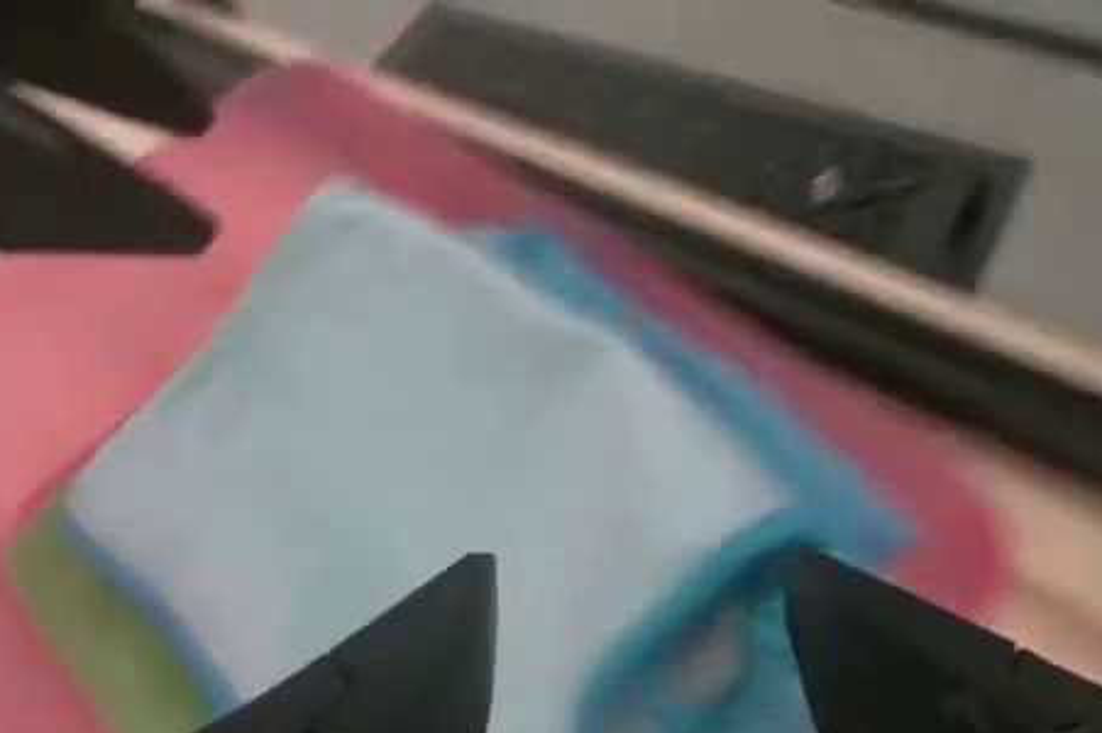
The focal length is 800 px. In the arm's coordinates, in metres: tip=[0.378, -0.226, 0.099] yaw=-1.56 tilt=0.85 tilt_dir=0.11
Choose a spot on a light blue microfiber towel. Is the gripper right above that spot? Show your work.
Light blue microfiber towel: at (409, 423)
Where the gripper would land: (653, 684)
Offset right in the image ~ -0.063 m
Offset up in the image ~ 0.072 m
Image right, in the arm's axes = (cos(yaw), sin(yaw)) = (cos(-1.56), sin(-1.56)) = (0.011, -1.000)
Image up, in the arm's axes = (-sin(yaw), cos(yaw)) = (1.000, 0.011)
Move = offset right * image right + offset up * image up = -0.063 * (0.011, -1.000) + 0.072 * (1.000, 0.011) = (0.071, 0.064) m
Target = tip + move = (0.378, -0.226) + (0.071, 0.064) = (0.449, -0.162) m
Distance to move = sqrt(0.071**2 + 0.064**2) = 0.096 m
Lined up (within 0.02 m)? 0.096 >= 0.02, so no
